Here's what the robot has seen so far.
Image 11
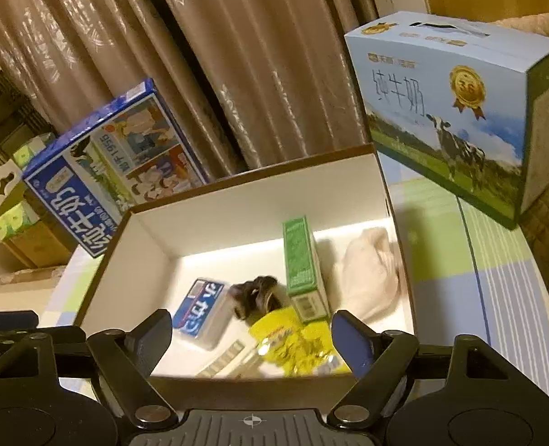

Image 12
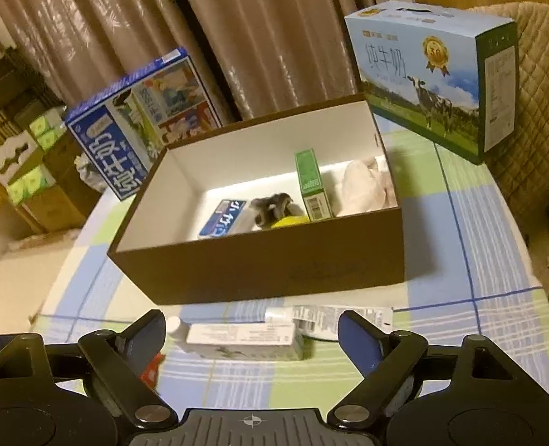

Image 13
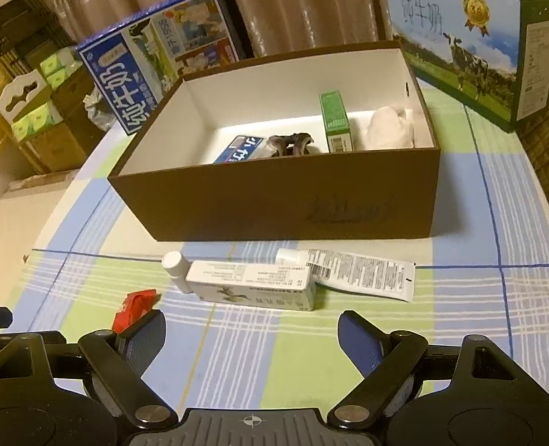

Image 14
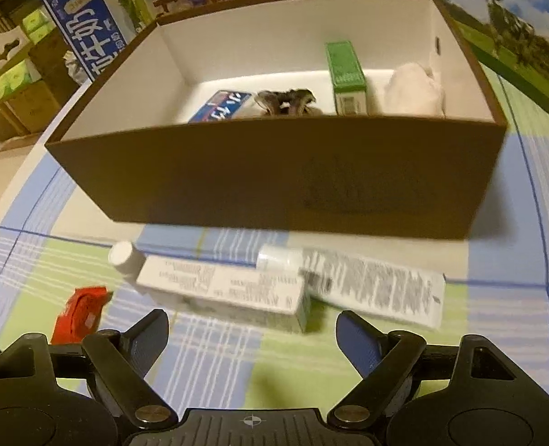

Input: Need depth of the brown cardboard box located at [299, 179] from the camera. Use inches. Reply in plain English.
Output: Estimated at 8.7 inches.
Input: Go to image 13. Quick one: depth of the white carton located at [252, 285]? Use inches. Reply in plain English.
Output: 12.3 inches, roughly.
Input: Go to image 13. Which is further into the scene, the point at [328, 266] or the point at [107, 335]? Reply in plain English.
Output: I think the point at [328, 266].
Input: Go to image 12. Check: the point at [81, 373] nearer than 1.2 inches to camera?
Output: No
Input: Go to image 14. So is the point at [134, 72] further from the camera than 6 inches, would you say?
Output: Yes
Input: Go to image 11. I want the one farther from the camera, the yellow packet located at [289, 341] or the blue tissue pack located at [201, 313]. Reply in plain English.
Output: Farther: the blue tissue pack
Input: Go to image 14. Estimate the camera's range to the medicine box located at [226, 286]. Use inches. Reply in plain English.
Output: The medicine box located at [226, 286] sits about 8.9 inches away.
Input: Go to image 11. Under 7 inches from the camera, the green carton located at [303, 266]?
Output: No
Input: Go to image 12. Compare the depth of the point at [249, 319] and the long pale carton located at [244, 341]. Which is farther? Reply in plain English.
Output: The point at [249, 319], I'd say.
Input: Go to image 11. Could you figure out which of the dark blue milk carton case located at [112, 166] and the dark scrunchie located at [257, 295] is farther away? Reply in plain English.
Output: Farther: the dark blue milk carton case
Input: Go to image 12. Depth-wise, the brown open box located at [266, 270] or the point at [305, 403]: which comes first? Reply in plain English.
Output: Should be the point at [305, 403].
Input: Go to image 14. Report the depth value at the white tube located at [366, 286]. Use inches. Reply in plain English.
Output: 9.2 inches.
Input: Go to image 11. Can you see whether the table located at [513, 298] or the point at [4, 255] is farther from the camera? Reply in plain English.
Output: The point at [4, 255] is further.
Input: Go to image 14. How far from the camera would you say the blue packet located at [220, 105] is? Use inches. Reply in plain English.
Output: About 13.8 inches from the camera.
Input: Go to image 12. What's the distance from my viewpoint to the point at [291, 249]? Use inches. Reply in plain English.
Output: I'd say 13.4 inches.
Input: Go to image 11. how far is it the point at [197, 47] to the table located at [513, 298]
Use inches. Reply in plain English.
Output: Close to 55.2 inches.
